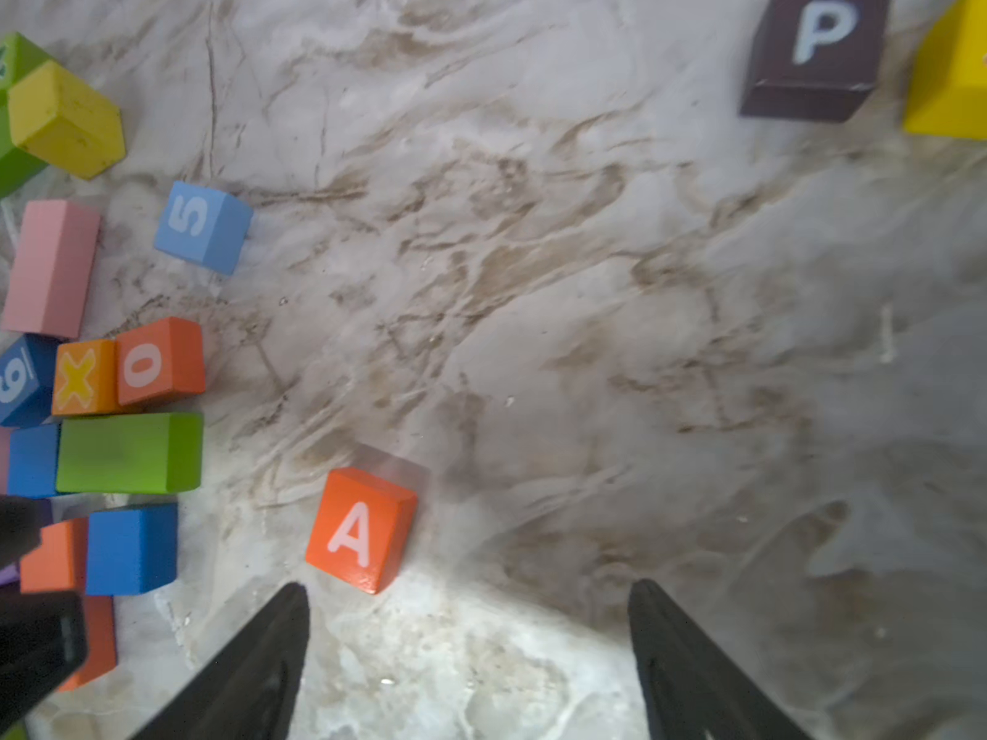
Prompt: With +z pointing forward from the camera, does the dark brown block at pixel 818,39 have the greater z coordinate compared with the yellow block at pixel 65,121?
(A) yes
(B) no
Response: B

Prompt: For the long green block at pixel 135,453 to stay on its side of the gripper but get farther away, must it move left or right in the camera's view?
(A) left
(B) right
Response: A

Prompt: If the two objects switched spots, which would shift right in the camera's view, the dark brown block at pixel 818,39 or the long green block at pixel 135,453?
(A) the dark brown block
(B) the long green block
Response: B

Prompt: If this photo were flipped top-to-bottom, would the yellow block at pixel 65,121 be to the left or right of the dark brown block at pixel 818,39?
(A) left
(B) right
Response: A

Prompt: If a depth map placed the dark brown block at pixel 818,39 at the distance where the yellow block at pixel 65,121 really is, would the mapped distance for the dark brown block at pixel 818,39 be too high or too low?
(A) too low
(B) too high
Response: B

